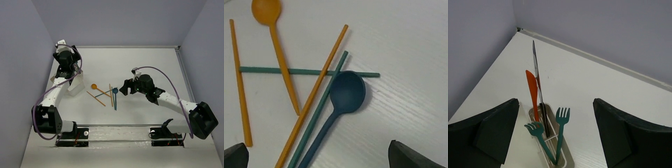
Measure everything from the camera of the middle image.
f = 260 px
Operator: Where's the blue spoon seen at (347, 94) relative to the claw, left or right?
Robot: Right
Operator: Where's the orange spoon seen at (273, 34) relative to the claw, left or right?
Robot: Left
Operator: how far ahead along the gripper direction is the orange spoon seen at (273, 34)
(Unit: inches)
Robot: Approximately 7.9 inches
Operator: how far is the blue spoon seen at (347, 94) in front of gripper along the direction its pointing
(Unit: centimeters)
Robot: Approximately 10.6 centimeters
